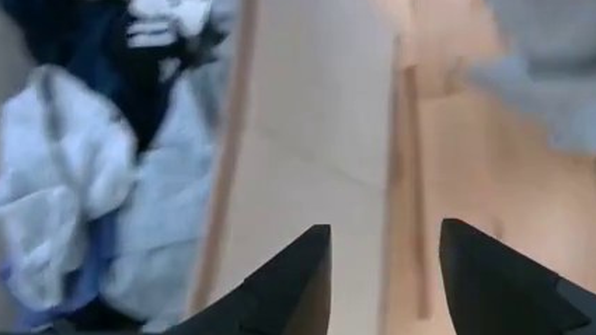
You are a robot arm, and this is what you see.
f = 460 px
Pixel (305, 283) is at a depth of 73 millimeters.
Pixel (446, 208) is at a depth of 327 millimeters.
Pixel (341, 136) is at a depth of 278 millimeters.
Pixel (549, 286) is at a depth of 67 millimeters.
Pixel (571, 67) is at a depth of 270 millimeters.
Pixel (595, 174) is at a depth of 279 millimeters.
